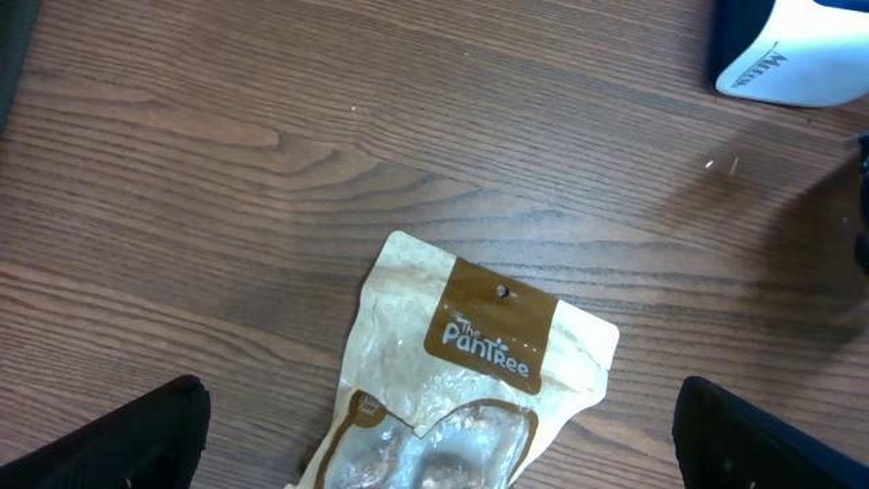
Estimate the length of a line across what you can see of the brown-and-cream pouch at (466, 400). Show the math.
Physical size ~ 13.5 cm
Endpoints: (344, 359), (557, 431)
Apparent size = sqrt((557 - 344)**2 + (431 - 359)**2) = 225 px
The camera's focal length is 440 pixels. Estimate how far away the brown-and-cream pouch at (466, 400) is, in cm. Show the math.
Depth = focal length * physical size / apparent size = 440 * 13.5 / 225 = 26.4 cm
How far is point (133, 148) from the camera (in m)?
0.280
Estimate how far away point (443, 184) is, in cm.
28.5
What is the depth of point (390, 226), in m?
0.282
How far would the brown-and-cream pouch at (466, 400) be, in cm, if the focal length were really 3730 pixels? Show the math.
Depth = focal length * physical size / apparent size = 3730 * 13.5 / 225 = 223.8 cm
